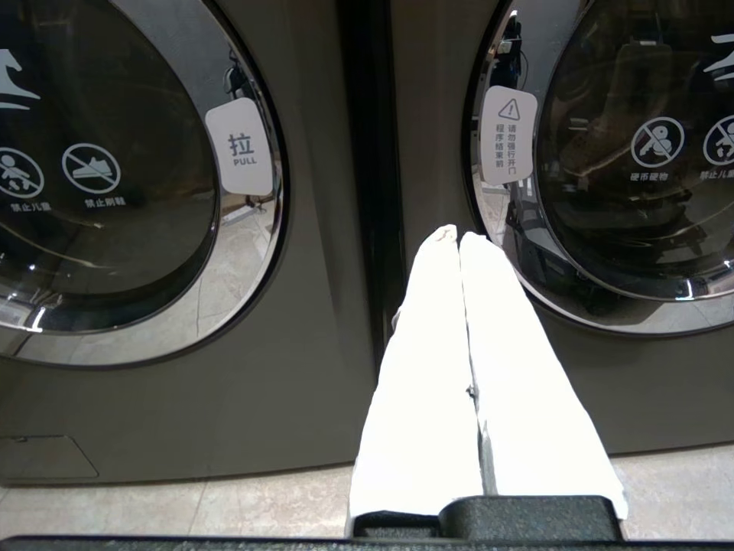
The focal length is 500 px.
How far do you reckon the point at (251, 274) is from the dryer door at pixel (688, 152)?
about 502 millimetres
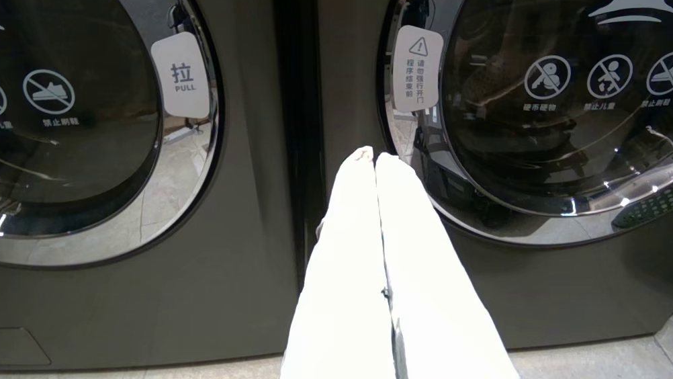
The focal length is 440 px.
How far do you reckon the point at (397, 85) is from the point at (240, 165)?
about 230 millimetres
